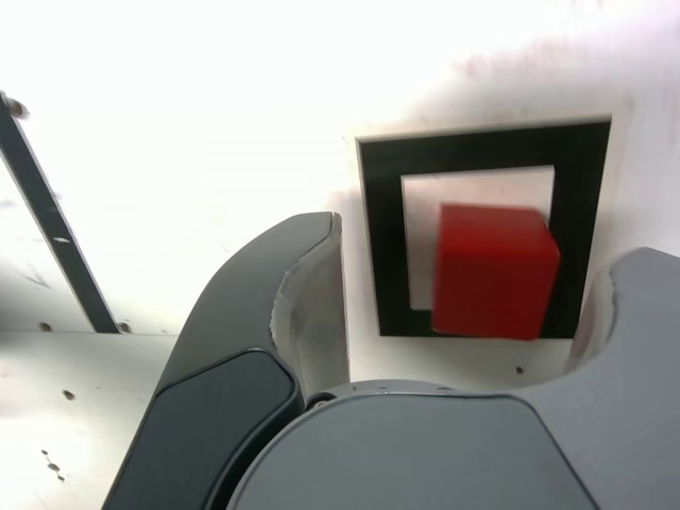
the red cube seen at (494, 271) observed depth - 150 millimeters.
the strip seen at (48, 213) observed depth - 231 millimeters.
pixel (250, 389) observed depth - 68 millimeters.
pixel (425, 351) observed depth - 225 millimeters.
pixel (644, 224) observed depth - 170 millimeters.
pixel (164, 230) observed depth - 221 millimeters.
